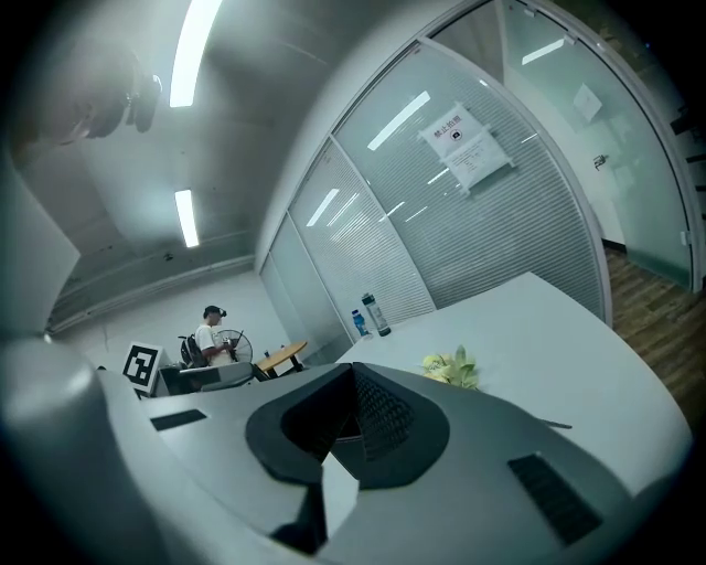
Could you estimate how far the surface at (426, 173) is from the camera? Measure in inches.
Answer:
about 34.9 inches
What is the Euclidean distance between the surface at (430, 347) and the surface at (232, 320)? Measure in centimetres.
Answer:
about 391.6 centimetres
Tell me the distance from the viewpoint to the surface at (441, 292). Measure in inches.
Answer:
about 41.9 inches
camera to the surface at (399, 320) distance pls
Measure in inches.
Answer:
about 53.2 inches
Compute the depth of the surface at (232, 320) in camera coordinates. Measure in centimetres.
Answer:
about 308.6 centimetres
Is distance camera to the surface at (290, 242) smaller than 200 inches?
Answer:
yes
